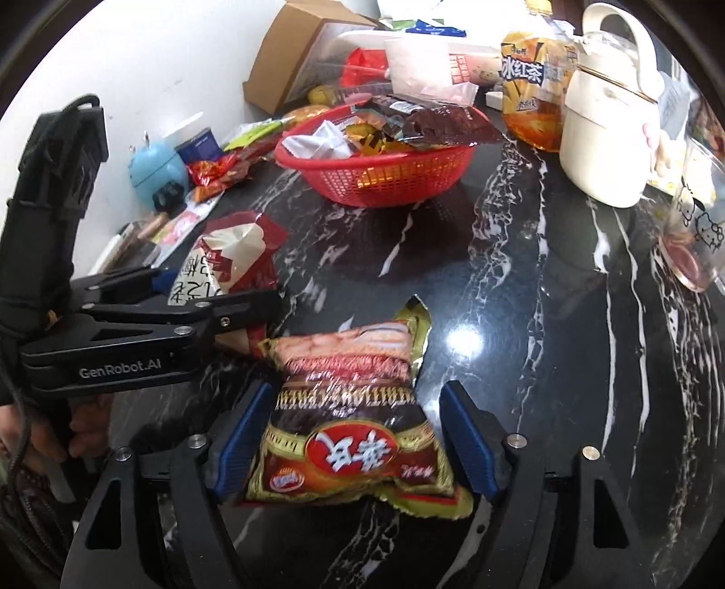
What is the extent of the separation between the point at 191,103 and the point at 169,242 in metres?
0.302

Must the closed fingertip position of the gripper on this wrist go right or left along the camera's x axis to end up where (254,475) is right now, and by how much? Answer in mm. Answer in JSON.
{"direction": "left", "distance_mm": 36}

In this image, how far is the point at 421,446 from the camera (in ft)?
0.267

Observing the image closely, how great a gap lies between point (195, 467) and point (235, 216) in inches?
5.60

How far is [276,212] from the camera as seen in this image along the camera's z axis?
241 mm

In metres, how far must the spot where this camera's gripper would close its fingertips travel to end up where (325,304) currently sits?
0.058

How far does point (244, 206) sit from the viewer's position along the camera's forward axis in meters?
0.265

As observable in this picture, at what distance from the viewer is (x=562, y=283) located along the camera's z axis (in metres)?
0.138

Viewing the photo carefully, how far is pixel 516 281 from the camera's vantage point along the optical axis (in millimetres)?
147

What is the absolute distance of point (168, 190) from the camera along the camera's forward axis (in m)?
0.285

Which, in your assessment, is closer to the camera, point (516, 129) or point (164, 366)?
point (164, 366)

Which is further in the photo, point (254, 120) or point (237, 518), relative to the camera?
point (254, 120)

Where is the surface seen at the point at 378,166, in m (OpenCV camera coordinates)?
(0.013, -0.082, 0.145)

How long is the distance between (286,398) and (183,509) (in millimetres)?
55

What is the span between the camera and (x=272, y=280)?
6.74 inches

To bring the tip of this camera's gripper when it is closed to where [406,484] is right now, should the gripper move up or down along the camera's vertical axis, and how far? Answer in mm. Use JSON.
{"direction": "down", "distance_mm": 21}

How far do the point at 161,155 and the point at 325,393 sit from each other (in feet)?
1.279

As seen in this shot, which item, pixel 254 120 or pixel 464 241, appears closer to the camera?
pixel 464 241

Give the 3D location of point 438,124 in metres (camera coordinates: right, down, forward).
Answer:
(0.044, -0.100, 0.122)

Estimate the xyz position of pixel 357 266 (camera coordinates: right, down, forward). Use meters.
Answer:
(0.000, -0.028, 0.179)

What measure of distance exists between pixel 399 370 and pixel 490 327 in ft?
0.218

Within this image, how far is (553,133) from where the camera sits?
203mm

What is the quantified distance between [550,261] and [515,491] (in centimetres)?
15.3

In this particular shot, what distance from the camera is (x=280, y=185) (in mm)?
273

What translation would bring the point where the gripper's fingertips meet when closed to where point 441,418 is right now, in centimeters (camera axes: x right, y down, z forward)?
(3.4, 0.8, -2.4)

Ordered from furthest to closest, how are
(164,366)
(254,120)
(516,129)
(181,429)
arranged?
(254,120), (516,129), (181,429), (164,366)

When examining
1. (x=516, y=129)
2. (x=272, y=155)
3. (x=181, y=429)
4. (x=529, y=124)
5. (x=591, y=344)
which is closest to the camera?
(x=591, y=344)
